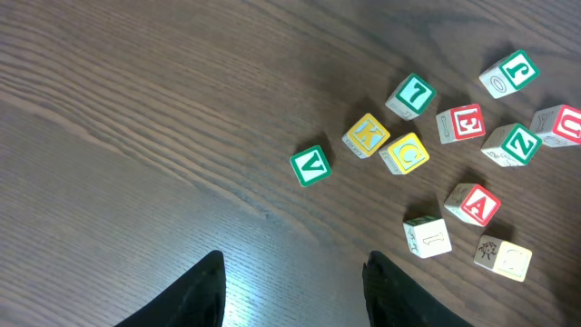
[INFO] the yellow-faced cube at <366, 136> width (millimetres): 34
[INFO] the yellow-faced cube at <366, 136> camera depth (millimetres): 271
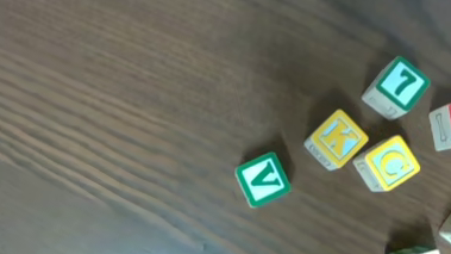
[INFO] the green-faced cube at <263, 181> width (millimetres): 30
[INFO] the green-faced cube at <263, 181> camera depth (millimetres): 267
